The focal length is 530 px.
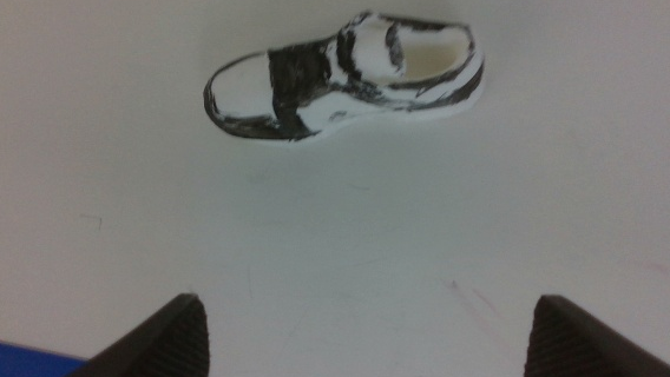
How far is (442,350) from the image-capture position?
307 millimetres

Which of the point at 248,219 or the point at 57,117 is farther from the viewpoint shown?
the point at 57,117

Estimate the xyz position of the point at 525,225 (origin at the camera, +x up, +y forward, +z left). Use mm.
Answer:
(-22, 316, -112)

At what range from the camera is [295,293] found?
0.321 metres

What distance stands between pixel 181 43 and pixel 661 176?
31.2 cm

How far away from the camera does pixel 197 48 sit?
1.183ft

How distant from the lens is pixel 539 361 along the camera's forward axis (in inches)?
4.40

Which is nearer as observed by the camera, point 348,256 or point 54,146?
point 348,256

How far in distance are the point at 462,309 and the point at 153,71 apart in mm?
252

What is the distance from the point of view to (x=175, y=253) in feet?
1.096

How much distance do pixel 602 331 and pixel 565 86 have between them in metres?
0.265

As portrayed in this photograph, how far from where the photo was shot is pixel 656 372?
0.084 m

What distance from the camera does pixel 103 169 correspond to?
0.350 m

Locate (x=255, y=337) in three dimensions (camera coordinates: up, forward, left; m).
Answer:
(-0.089, 0.319, 0.048)

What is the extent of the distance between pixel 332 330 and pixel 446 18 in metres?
0.210

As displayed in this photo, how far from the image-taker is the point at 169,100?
0.355 metres

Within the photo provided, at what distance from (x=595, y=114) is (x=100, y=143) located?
314mm

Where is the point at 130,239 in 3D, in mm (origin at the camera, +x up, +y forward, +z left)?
(-33, 339, 130)

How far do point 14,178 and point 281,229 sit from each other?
0.605 ft

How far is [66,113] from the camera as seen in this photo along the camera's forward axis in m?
0.360

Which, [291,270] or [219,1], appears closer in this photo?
[291,270]
